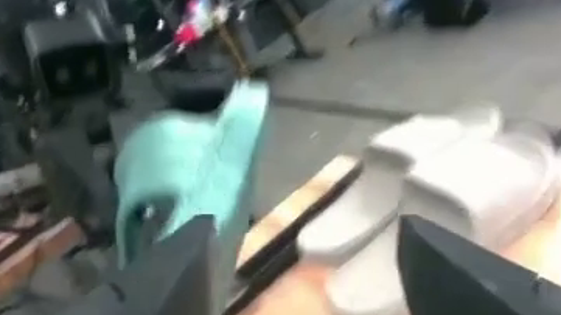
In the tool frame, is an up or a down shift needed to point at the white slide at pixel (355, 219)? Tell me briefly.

Go down.

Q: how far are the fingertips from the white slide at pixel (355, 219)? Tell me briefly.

Estimated at 16.6 in.

